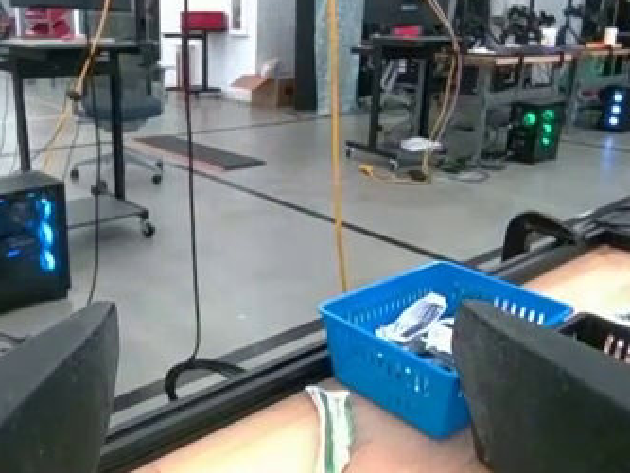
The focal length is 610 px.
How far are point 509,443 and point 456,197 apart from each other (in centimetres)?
297.3

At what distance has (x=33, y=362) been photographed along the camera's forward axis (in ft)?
0.248

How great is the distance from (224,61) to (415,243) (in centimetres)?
323.7

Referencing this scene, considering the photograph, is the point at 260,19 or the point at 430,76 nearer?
the point at 430,76

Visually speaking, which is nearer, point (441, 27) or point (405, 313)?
point (405, 313)

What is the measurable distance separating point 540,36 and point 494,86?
486 mm

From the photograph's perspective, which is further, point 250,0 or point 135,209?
point 250,0

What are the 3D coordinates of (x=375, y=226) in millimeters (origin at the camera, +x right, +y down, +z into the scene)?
(239, -45, 2598)

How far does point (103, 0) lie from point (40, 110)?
1.500m

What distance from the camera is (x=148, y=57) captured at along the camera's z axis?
243.3 cm

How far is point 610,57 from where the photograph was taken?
425.0 cm

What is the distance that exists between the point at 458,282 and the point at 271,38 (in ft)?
15.544

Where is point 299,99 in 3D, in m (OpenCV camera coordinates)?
(-0.133, -1.089, 4.856)

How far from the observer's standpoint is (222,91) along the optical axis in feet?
16.900

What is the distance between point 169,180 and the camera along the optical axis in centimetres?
316.7

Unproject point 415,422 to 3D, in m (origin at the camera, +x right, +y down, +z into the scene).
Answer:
(0.059, 0.114, 0.391)

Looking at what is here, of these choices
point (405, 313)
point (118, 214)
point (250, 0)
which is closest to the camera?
point (405, 313)

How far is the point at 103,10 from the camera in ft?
6.806

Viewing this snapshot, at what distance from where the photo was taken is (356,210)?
2.770 metres

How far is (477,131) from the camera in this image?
3.375m

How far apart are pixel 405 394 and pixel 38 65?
2.178 m

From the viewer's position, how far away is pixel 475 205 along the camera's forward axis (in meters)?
2.910

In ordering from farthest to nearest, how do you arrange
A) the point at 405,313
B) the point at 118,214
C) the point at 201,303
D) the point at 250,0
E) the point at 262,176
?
the point at 250,0 → the point at 262,176 → the point at 118,214 → the point at 201,303 → the point at 405,313
